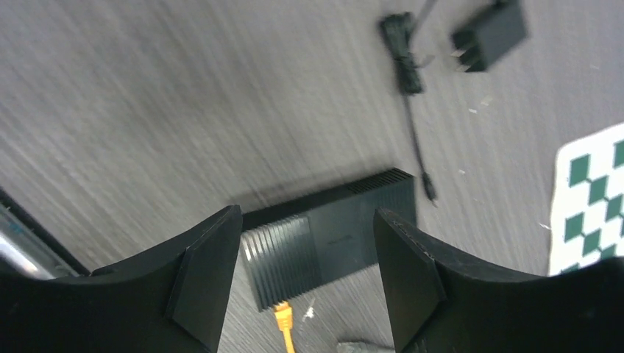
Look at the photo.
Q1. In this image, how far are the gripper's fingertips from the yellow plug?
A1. 12.7 cm

